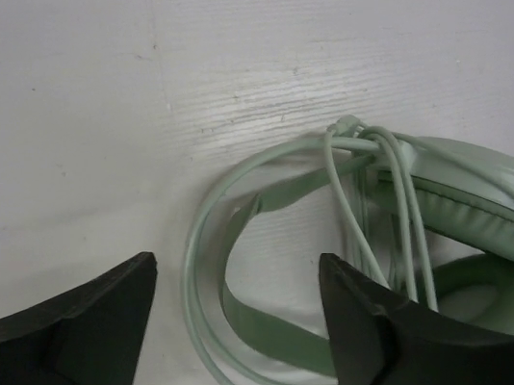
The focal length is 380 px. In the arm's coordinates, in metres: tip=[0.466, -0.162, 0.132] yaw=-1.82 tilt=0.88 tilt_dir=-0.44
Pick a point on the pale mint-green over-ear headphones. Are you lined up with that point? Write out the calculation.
Pale mint-green over-ear headphones: at (472, 194)
Going straight down, the gripper lands at: (213, 238)
Offset right in the image ≈ 0.126 m
Offset up in the image ≈ 0.027 m
Image right, in the arm's axes = (cos(yaw), sin(yaw)) = (cos(-1.82), sin(-1.82)) = (-0.247, -0.969)
Image up, in the arm's axes = (-sin(yaw), cos(yaw)) = (0.969, -0.247)
Move = offset right × image right + offset up × image up = 0.126 × (-0.247, -0.969) + 0.027 × (0.969, -0.247) = (-0.005, -0.129) m
Target = tip + move = (0.466, -0.162) + (-0.005, -0.129) = (0.461, -0.291) m
Distance to move = √((-0.005)² + (-0.129)²) = 0.129 m
Lined up (within 0.02 m)? 0.129 ≥ 0.02, so no
